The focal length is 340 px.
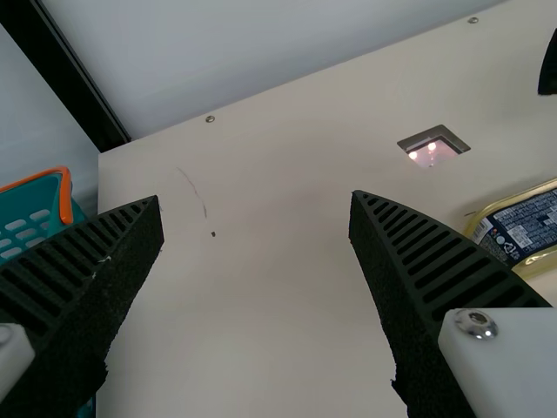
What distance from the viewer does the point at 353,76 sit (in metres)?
0.51

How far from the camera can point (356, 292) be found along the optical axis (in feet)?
0.97

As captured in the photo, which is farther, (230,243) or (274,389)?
(230,243)

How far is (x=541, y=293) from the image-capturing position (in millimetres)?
260

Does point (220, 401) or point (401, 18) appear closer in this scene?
point (220, 401)

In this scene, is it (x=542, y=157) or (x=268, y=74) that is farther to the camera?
(x=268, y=74)

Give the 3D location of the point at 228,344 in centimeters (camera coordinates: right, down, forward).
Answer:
(-4.3, 12.0, 28.8)

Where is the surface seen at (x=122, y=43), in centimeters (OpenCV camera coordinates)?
(-21.5, -22.0, 46.3)

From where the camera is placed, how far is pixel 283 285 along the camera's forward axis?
0.31 metres

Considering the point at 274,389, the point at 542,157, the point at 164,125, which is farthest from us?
the point at 164,125

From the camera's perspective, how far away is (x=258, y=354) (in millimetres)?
277

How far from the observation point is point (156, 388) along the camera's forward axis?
0.28 m

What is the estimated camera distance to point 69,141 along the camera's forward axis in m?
0.54

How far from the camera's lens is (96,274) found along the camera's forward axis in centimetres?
8.8

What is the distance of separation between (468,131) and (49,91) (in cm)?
56.1

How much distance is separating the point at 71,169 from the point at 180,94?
0.23m

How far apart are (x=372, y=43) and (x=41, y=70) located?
0.50 metres

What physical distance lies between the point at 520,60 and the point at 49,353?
1.952 feet

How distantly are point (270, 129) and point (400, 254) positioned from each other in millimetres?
389

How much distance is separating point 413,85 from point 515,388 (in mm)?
483

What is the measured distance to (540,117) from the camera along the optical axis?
1.278 ft

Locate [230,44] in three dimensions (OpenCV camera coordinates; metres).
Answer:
(-0.074, -0.241, 0.513)

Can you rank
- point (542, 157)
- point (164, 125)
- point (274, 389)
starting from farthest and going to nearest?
point (164, 125) → point (542, 157) → point (274, 389)
